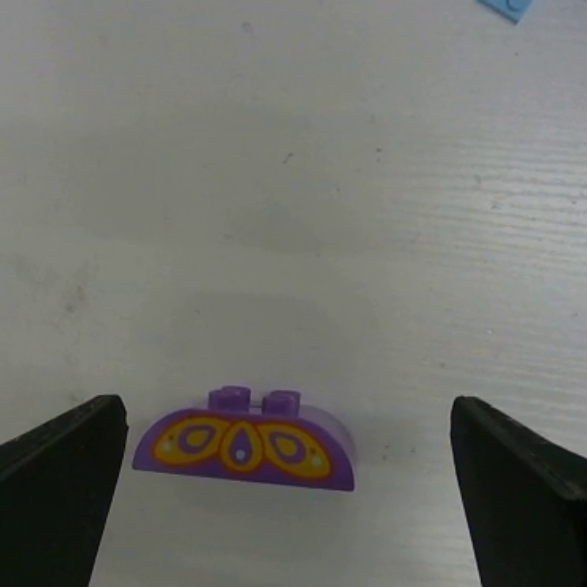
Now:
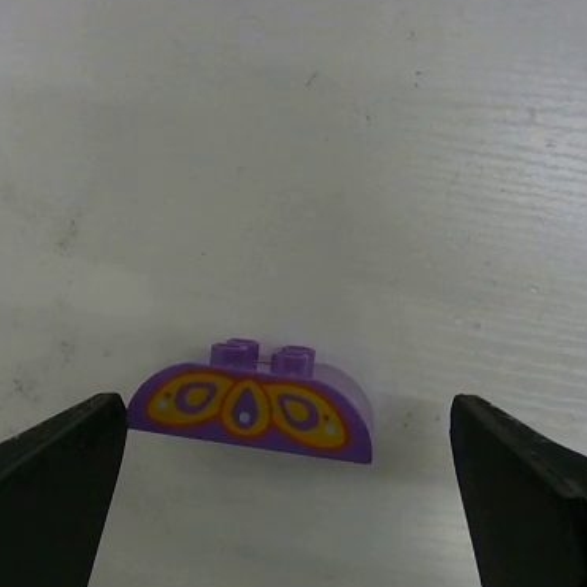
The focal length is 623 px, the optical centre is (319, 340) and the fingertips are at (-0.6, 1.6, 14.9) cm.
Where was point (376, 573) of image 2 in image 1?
out of view
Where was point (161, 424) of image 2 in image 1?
[165, 464]
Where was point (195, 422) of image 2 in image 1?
[197, 461]
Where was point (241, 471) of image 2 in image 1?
[237, 506]
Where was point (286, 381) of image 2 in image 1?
[276, 421]
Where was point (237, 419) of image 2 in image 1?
[233, 457]
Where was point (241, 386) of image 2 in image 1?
[237, 427]
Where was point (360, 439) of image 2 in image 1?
[343, 470]
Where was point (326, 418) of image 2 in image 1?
[312, 451]
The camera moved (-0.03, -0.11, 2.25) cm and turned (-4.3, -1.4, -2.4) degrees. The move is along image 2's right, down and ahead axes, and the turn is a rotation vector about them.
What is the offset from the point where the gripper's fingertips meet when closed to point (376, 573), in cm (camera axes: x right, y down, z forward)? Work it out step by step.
Match in image 1: out of view, so can't triangulate
Depth ≈ 18.3 cm
Right of the camera = (x - centre x) × depth / focal length = (376 - 319) × 18.3 / 623 = 1.7 cm
Down from the camera = (y - centre y) × depth / focal length = (573 - 340) × 18.3 / 623 = 6.8 cm
From the fingertips = (right, down, depth) - fingertips = (1.7, 6.8, 18.3) - (-0.6, 1.6, 14.9) = (2.3, 5.2, 3.4) cm
Between the fingers? no
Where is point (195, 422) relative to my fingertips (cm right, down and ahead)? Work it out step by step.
Match in image 1: (197, 461)
Lens distortion: small
Without the rotation = (197, 461) rotated by (4.3, 1.4, 2.4) degrees = (210, 408)
Parallax in x = 210 - 195 = 15 px
Pixels from centre = 210 - 319 = -109 px
Depth = (focal length × move right - pixels from centre × move ahead) / parallax = (623 × (-0.03) - (-109) × 2.25) / 15 = (-18.69 - (-245.25)) / 15 = 226.56 / 15 = 15.1 cm
Right of the camera = (x - centre x) × depth / focal length = (195 - 319) × 15.1 / 623 = -3.0 cm
Down from the camera = (y - centre y) × depth / focal length = (422 - 340) × 15.1 / 623 = 2.0 cm
From the fingertips = (right, down, depth) - fingertips = (-3.0, 2.0, 15.1) - (-0.6, 1.6, 14.9) = (-2.4, 0.4, 0.2) cm
Between the fingers? maybe
